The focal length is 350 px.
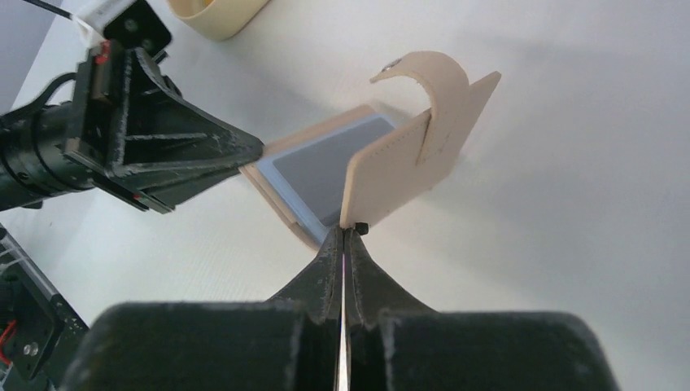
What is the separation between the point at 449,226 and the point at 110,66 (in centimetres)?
23.7

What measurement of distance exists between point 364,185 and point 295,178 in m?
0.07

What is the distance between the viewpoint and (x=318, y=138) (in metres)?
0.21

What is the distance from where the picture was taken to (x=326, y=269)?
0.321 ft

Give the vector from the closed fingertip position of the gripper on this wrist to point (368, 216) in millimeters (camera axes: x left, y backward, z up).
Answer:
(-10, 2, 8)

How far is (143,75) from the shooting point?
0.23m

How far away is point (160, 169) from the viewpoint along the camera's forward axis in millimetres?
199

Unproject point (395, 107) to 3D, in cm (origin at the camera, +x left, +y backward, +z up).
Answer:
(-3.5, -26.2, 6.5)

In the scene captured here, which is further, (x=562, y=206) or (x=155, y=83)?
(x=155, y=83)

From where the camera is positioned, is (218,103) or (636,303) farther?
(218,103)

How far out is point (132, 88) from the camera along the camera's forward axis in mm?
223

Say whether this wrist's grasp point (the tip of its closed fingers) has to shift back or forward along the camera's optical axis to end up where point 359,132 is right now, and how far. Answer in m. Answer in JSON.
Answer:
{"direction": "forward", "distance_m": 0.068}

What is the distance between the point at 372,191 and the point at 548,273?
0.13 meters

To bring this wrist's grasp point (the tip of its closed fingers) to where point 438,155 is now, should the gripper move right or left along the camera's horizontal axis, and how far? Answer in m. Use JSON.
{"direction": "right", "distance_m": 0.043}

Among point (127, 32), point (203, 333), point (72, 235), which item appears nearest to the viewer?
point (203, 333)

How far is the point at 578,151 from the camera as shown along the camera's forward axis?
8.12 inches

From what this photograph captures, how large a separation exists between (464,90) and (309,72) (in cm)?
19.2

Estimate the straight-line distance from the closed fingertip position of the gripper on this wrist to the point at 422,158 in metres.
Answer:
0.05

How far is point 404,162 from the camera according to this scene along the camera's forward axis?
14.1 centimetres

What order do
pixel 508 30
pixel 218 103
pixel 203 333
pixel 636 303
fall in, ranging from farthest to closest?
pixel 218 103 → pixel 508 30 → pixel 636 303 → pixel 203 333

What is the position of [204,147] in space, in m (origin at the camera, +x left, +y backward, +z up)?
(0.087, -0.211, 0.029)

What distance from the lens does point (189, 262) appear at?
31.6 cm

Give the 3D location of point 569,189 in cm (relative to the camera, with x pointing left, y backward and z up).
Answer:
(-13.0, -20.4, 0.4)

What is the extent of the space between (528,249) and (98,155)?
0.830 ft

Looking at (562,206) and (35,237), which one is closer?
(562,206)

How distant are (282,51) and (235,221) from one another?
0.523ft

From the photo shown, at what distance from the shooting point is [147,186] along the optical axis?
0.694ft
